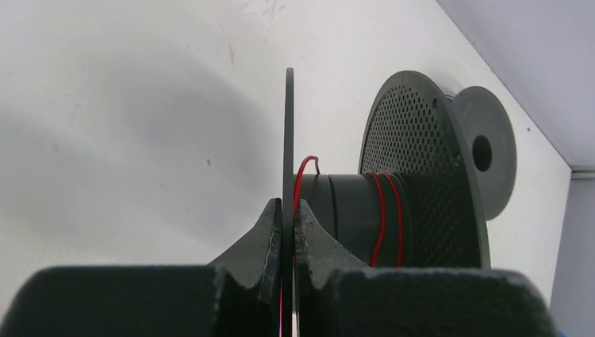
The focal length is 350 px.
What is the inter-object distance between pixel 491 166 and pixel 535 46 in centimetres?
24.7

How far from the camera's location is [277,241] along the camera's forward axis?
95mm

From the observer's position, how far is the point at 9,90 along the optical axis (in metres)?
0.267

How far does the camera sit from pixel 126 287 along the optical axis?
32mm

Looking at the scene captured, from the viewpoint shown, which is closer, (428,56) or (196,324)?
(196,324)

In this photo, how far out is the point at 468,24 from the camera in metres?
0.593

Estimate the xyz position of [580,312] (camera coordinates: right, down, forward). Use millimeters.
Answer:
(594, 303, 720)

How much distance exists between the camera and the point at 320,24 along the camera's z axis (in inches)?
17.18

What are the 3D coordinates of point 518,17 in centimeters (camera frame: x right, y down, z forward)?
(35.7, -24.4, 55.0)

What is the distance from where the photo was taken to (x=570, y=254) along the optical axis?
0.770 metres

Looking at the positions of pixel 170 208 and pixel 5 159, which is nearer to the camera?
pixel 5 159

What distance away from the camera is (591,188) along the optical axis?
79.4 centimetres

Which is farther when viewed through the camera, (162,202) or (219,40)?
(219,40)

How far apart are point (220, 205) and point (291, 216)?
25.1 cm

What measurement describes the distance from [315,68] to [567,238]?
75.2 centimetres

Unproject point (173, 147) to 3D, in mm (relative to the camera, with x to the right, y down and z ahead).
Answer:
(-121, -21, 333)

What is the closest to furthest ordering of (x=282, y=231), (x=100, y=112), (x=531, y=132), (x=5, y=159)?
1. (x=282, y=231)
2. (x=5, y=159)
3. (x=100, y=112)
4. (x=531, y=132)

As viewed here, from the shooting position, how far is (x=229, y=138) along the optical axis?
36.4cm

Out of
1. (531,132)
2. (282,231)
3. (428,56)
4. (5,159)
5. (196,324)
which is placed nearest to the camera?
(196,324)

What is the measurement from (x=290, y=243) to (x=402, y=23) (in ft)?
1.679

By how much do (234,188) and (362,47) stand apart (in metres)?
0.268

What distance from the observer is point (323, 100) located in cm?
43.3

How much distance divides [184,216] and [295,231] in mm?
259
